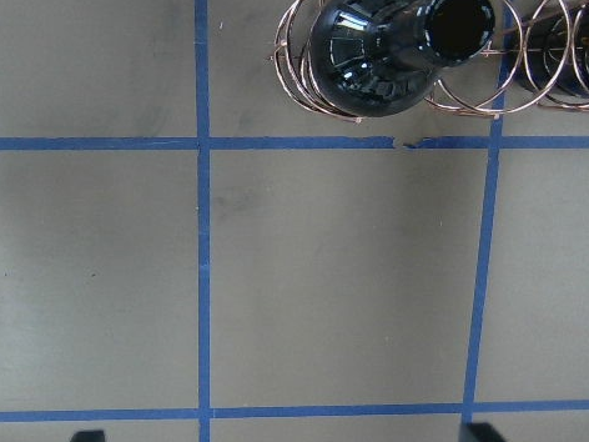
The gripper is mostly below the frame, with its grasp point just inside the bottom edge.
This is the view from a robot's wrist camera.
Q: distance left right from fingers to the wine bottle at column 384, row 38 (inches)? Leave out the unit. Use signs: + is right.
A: 2.1
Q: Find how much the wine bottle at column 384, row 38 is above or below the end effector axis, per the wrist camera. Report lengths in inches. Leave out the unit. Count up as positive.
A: 5.2
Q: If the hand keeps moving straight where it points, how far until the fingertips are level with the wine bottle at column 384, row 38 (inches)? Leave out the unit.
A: 4.2
